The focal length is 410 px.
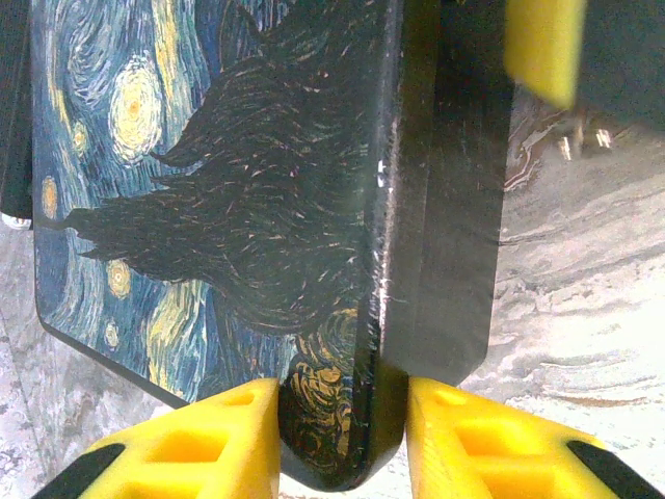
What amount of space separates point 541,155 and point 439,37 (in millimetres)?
78

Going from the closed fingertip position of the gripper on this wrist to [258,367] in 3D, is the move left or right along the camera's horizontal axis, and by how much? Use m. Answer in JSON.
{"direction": "left", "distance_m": 0.019}

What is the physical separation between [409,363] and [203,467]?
0.134 ft

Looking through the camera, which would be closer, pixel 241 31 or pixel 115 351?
pixel 241 31

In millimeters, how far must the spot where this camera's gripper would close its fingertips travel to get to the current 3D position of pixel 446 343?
27

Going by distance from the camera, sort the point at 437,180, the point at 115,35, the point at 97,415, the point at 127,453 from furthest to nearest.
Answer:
the point at 97,415
the point at 115,35
the point at 437,180
the point at 127,453

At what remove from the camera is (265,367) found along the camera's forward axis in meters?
0.088

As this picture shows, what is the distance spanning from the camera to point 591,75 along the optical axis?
6.4 cm

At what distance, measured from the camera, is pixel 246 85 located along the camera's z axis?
0.086m

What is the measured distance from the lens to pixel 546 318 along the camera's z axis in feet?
0.445

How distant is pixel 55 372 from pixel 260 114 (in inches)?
17.12

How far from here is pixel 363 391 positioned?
0.073 metres

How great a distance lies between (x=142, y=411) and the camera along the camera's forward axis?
0.298 metres

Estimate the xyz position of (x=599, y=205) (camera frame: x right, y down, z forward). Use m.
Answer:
(0.081, -0.014, 0.125)

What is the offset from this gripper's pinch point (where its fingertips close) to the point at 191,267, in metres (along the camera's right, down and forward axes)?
(-0.037, -0.031, 0.007)

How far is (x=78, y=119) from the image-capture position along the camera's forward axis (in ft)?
0.431

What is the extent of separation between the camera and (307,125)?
3.04 inches

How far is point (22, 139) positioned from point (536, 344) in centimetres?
28.7

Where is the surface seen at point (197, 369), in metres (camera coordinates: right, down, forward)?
(-0.035, 0.030, 0.102)

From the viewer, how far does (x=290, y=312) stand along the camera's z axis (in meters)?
0.082

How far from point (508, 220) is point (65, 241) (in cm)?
15.6

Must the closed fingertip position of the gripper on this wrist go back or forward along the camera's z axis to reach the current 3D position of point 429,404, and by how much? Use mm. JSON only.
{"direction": "back", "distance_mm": 17}

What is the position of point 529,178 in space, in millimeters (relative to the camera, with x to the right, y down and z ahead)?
(65, -24, 136)

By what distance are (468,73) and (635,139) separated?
6.8 centimetres

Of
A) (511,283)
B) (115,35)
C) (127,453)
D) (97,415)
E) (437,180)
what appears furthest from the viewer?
(97,415)

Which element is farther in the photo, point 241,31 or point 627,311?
point 627,311
